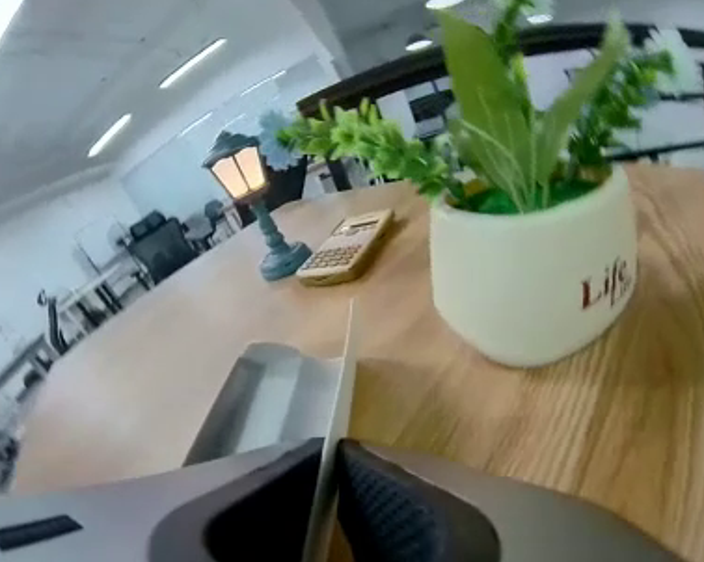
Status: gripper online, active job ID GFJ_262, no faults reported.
From this vantage point, how far off is the green plant seen at (529, 261) in cm? Answer in a sentence.

The green plant seen at (529, 261) lies at roughly 11.5 cm from the camera.

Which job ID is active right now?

The active job ID is GFJ_262.

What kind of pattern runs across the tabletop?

Light brown wood grain

From this vantage point, how far off is the spot at pixel (151, 421) in cm? Answer in a sentence.

The spot at pixel (151, 421) lies at roughly 19.4 cm from the camera.

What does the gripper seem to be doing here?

Holding a thin, pale object above the table

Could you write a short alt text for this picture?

A gripper holds a thin, pale object over a wooden table with a potted plant, a calculator and a small lantern-style lamp.

